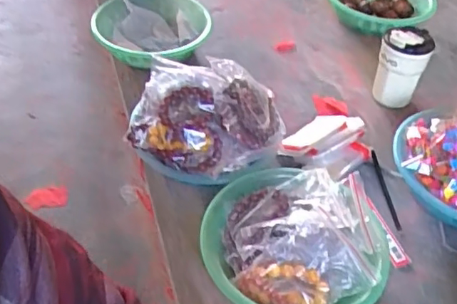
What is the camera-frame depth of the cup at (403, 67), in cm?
99.7
